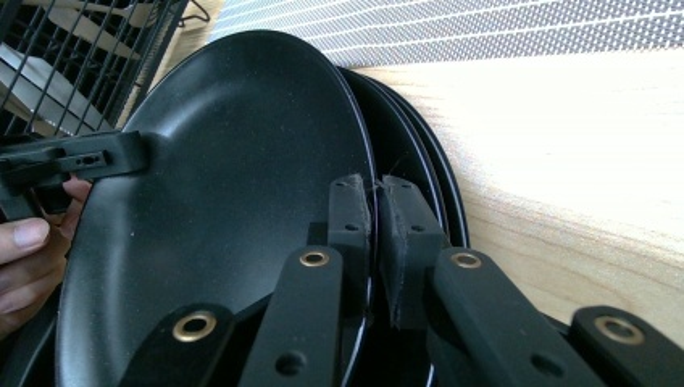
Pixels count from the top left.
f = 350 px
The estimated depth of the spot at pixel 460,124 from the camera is 0.150m.
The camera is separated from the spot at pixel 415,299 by 0.081m.
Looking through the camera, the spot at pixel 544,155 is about 0.126m away.
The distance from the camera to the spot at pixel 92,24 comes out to 0.328m.
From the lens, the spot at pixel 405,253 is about 0.078m away.
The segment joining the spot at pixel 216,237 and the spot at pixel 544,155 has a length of 0.160m.
